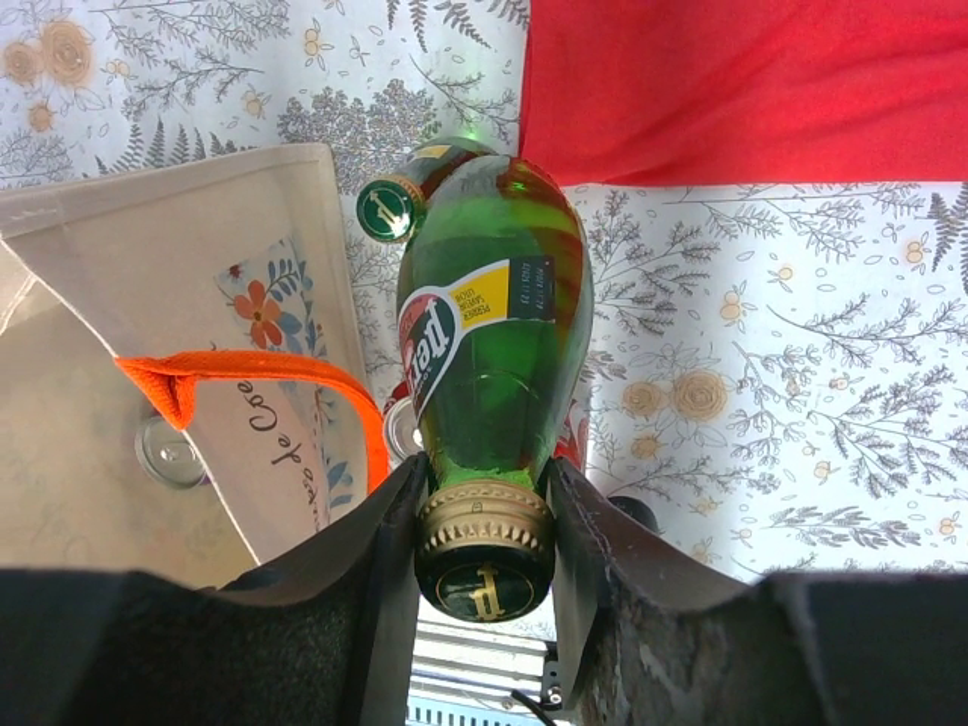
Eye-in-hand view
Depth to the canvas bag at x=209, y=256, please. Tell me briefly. About 31.1 cm from the camera.
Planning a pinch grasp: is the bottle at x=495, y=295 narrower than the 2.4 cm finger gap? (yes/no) No.
